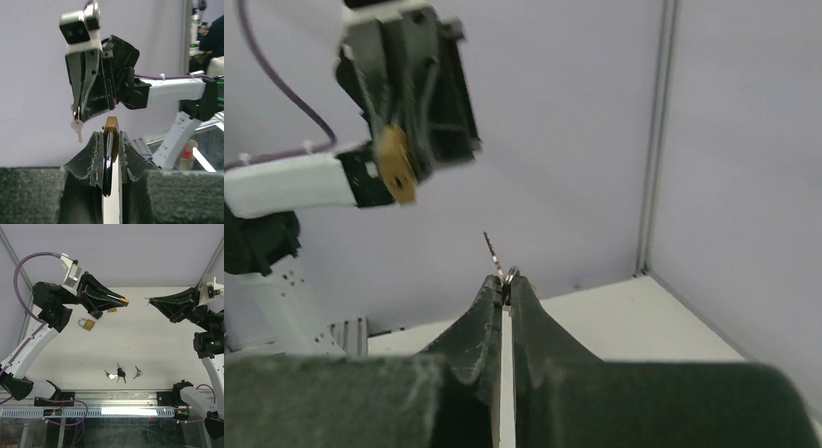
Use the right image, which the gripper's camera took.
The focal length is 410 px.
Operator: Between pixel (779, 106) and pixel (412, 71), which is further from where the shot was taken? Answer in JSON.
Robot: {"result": "pixel (779, 106)"}
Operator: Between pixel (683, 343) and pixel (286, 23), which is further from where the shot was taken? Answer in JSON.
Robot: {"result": "pixel (683, 343)"}
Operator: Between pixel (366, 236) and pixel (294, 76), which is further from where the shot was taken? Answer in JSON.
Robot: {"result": "pixel (366, 236)"}
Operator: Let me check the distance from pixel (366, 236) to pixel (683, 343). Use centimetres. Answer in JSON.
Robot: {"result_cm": 69.6}
